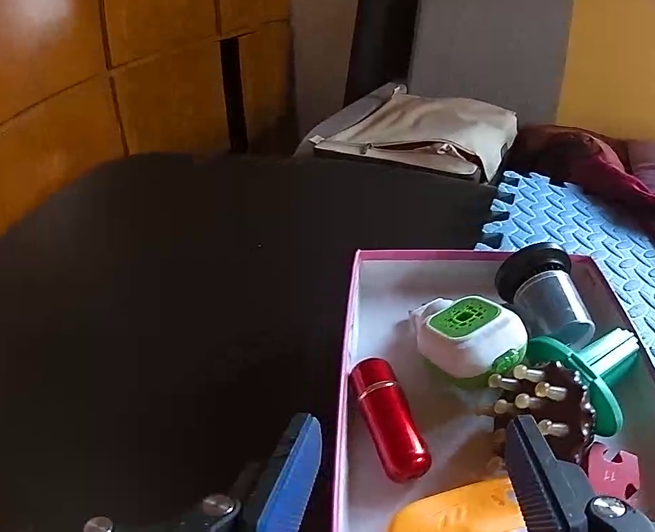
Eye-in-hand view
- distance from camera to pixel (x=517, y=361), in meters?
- 0.201 meters.
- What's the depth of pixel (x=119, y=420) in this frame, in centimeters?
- 26.0 centimeters.
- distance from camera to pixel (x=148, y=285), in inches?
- 15.1 inches.
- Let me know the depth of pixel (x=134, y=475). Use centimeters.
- 22.4 centimeters.
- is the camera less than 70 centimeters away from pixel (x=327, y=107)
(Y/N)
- N.
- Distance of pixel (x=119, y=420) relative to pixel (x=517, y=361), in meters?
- 0.262 meters.
